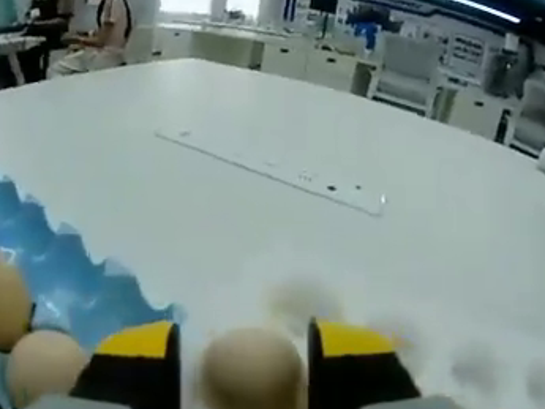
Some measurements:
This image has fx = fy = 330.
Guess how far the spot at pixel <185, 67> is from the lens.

Somewhere near 86.7 centimeters.

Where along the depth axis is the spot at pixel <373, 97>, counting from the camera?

Looks like 224.3 centimeters.

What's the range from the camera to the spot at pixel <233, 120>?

The camera is 49.5 centimeters from the spot at pixel <233, 120>.

